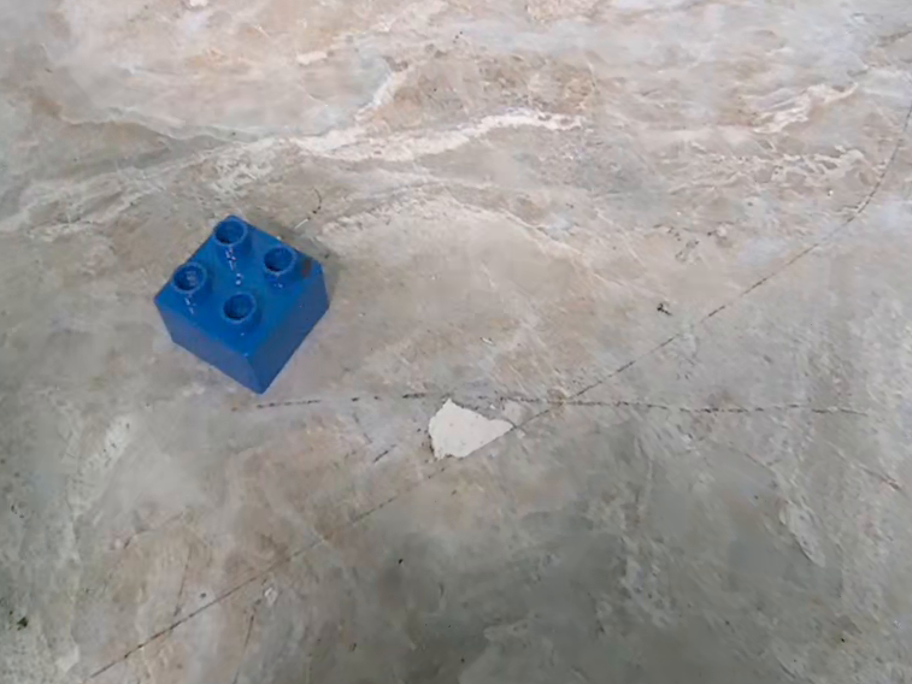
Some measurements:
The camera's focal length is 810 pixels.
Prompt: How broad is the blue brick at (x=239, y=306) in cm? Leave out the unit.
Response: 3.6

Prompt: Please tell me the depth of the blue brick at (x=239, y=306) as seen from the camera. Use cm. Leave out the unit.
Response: 20.9

